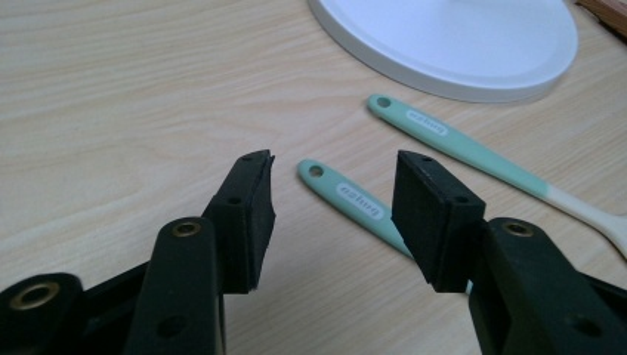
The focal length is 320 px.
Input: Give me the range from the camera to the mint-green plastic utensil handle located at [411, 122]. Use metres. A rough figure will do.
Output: 0.17 m
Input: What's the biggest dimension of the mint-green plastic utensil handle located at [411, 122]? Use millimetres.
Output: 106 mm
